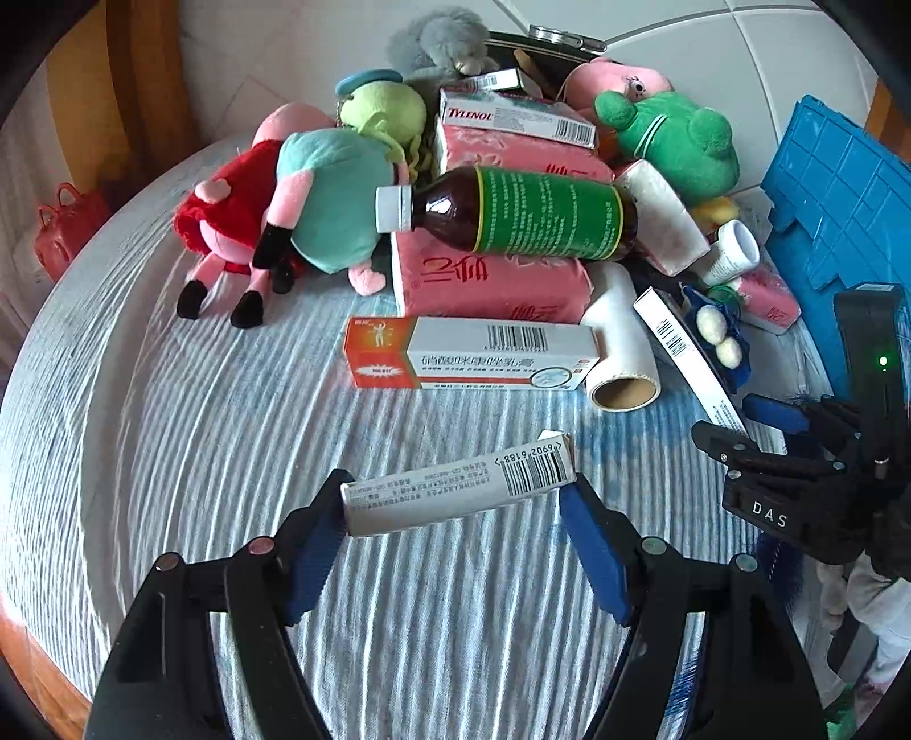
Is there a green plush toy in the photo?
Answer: Yes, there is.
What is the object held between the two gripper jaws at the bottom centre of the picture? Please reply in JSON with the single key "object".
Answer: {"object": "slim white box with a barcode"}
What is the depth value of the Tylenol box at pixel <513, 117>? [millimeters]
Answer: Around 187 mm.
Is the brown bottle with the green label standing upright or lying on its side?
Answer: The bottle is lying on its side.
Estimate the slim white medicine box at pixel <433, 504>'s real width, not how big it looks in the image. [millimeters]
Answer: Around 16 mm.
